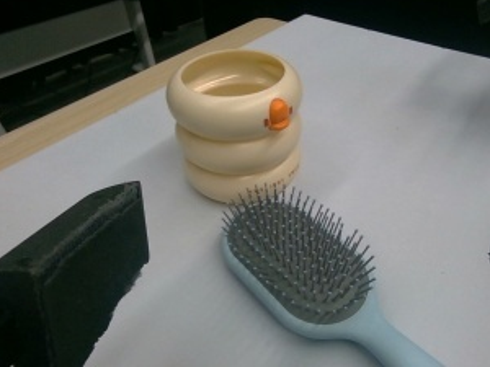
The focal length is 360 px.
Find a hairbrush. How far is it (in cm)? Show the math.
Pixel: (302, 266)
Edge pixels: (289, 327), (367, 255)
Apparent size = √((367 − 289)² + (327 − 255)²) = 106 px
Real size ≈ 6.6 cm
Distance = focal length × real size ÷ apparent size = 360 × 6.6 ÷ 106 = 22.4 cm
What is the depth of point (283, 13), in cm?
115.2
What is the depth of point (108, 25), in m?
1.674
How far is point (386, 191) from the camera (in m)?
0.315
